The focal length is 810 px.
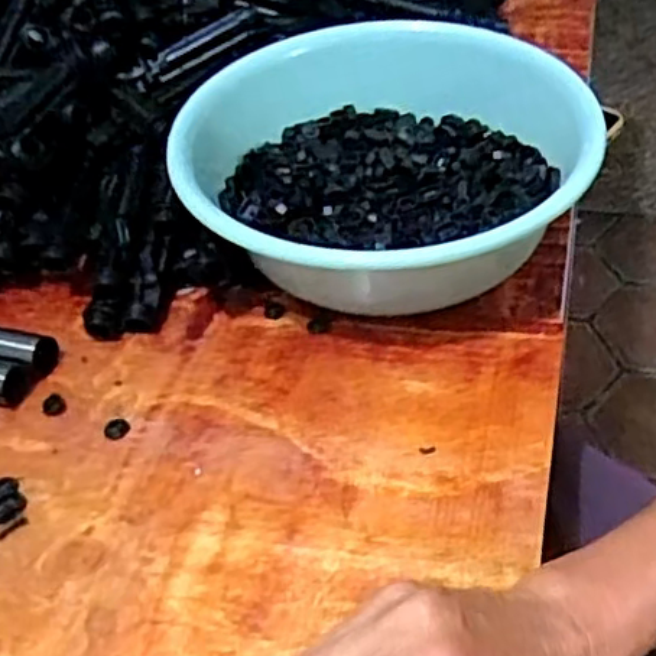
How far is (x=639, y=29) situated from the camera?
2056 millimetres

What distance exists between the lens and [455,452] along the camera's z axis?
48.9cm

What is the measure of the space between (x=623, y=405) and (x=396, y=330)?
0.849 m

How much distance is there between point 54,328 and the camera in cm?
60.5

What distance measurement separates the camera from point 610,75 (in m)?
1.955

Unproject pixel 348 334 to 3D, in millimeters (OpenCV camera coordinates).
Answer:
(16, 5, 572)

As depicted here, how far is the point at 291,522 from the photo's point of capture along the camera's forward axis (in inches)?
18.51

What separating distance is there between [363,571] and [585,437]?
0.884 metres

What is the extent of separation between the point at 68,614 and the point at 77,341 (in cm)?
20.9

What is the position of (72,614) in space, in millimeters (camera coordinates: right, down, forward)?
(-132, 152, 447)

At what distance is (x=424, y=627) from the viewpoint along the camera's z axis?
0.926ft

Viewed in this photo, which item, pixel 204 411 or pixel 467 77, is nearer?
pixel 204 411

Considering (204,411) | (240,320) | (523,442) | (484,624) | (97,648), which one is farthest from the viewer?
(240,320)

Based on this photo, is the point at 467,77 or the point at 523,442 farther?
the point at 467,77

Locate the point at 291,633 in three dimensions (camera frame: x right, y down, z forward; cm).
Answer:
(-1.8, 15.8, 42.2)

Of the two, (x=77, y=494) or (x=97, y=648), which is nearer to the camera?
(x=97, y=648)

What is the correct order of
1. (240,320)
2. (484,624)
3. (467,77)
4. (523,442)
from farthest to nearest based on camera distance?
(467,77), (240,320), (523,442), (484,624)

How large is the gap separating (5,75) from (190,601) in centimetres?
45.1

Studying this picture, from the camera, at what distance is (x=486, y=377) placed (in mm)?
530

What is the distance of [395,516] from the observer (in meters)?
0.464

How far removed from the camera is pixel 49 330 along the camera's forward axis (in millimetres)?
605

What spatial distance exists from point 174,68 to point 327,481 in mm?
385

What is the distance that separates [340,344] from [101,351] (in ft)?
0.539
